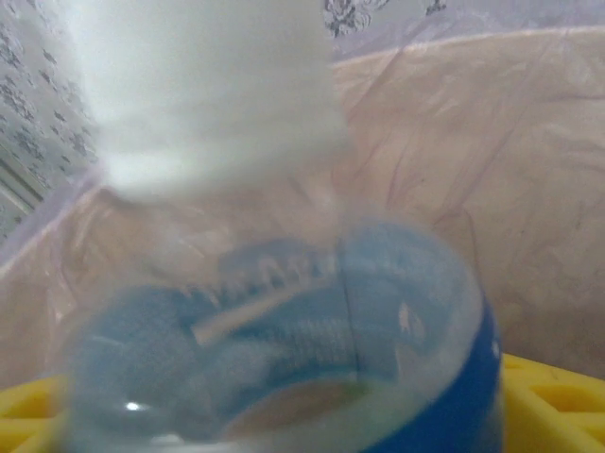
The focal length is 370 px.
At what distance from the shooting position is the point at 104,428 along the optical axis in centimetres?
6.9

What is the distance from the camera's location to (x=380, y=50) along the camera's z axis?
0.135 m

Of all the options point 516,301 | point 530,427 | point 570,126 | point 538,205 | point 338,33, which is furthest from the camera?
point 338,33

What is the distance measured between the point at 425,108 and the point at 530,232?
0.083 meters

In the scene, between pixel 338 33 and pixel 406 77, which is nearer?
pixel 406 77

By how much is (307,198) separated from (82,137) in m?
0.380

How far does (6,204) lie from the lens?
1.842 ft

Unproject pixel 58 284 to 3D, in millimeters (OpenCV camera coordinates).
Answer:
(-78, 18, 116)

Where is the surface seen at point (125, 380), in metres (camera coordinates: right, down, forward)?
(-0.038, 0.033, 0.077)

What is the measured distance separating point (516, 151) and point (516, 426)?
0.116 metres

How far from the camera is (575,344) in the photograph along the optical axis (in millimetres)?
203

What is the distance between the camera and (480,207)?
6.90 inches

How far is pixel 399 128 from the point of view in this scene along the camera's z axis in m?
0.154

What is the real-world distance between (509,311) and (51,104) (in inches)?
18.79

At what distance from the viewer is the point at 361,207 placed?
18.2 centimetres

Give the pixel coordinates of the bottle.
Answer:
(283, 349)

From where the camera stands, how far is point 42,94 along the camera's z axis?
15.49 inches

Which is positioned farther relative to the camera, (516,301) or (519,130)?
(516,301)
